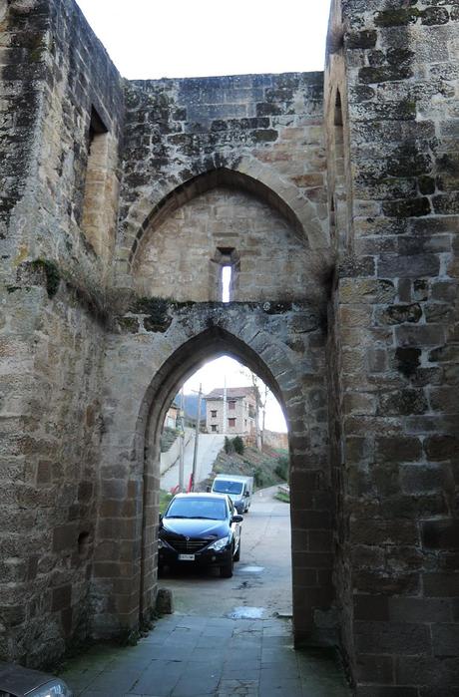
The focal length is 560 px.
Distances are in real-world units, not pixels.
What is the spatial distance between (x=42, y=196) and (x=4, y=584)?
300 centimetres

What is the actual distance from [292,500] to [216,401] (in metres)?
43.2

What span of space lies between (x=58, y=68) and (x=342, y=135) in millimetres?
2872

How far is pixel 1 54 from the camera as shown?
490 cm

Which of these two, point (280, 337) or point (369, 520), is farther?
point (280, 337)

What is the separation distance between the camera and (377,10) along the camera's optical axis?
4.93 m

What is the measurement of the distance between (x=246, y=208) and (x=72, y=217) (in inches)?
89.2

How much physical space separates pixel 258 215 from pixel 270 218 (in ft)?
0.49

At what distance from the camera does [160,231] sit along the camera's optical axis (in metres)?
6.84

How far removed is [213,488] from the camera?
1988 cm

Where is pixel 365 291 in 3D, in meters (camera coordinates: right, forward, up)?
(1.05, 4.34, 0.44)

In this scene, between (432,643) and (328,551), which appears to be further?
(328,551)

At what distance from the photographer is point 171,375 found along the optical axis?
652cm

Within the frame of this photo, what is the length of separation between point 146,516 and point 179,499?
4610 mm

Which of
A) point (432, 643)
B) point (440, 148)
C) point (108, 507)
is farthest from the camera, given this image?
point (108, 507)

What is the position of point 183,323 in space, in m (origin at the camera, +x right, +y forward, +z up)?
(-0.50, 6.08, 0.27)

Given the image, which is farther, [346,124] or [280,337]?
[280,337]

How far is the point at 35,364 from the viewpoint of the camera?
4.34 metres

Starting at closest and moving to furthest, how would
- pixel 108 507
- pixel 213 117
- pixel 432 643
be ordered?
pixel 432 643, pixel 108 507, pixel 213 117

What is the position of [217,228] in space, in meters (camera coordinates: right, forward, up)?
(-0.15, 6.76, 1.44)

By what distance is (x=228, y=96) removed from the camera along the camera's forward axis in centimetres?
683

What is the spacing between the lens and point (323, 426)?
222 inches

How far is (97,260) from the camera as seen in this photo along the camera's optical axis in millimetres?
5930
